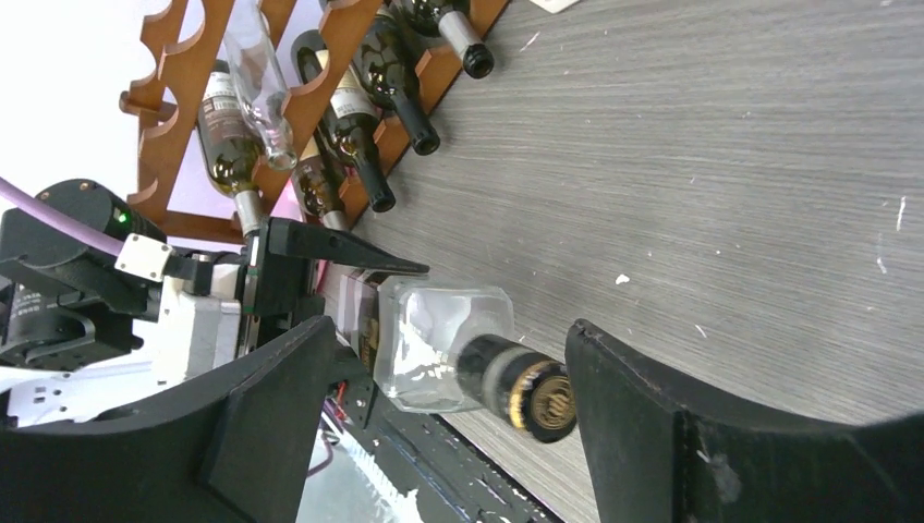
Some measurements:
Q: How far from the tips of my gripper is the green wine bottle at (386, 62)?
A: Approximately 447mm
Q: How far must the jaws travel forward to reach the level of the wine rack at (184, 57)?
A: Approximately 311mm
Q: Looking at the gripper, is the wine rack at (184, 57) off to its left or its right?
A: Left
